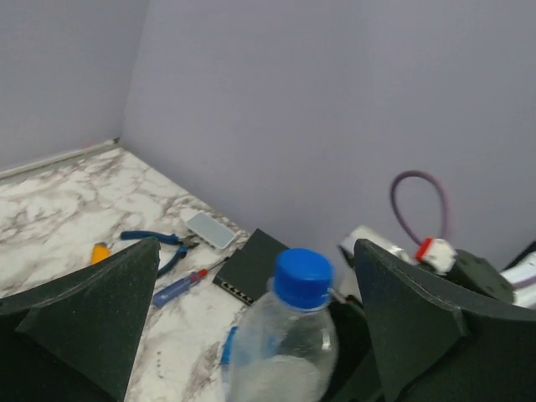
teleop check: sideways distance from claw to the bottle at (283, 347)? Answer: 0.013m right
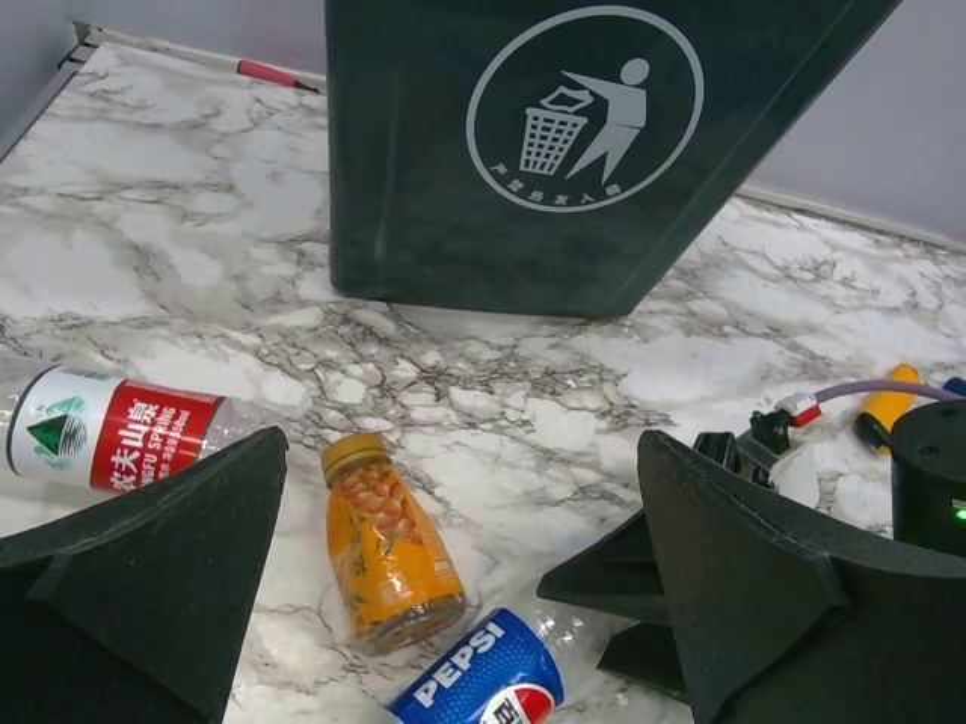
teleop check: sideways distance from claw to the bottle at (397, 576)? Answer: 0.038m left
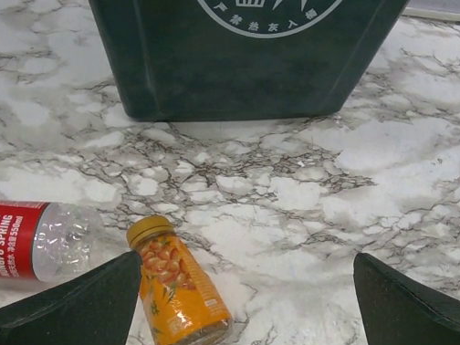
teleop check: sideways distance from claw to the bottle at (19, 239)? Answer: 0.174m left
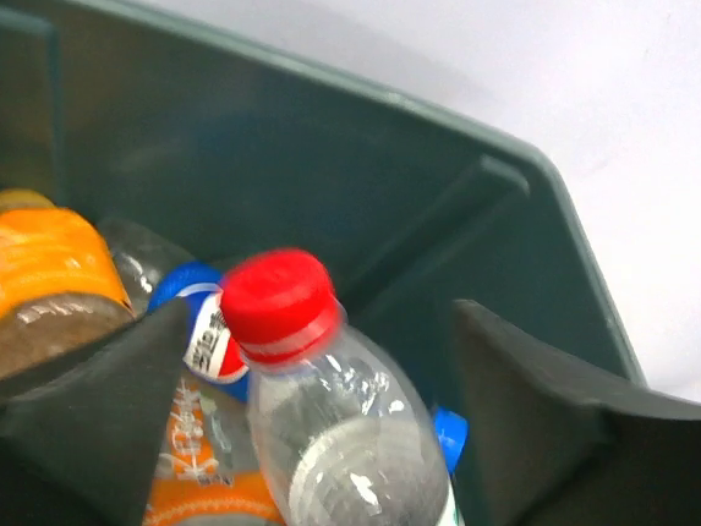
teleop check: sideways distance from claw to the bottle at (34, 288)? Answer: 0.103m left
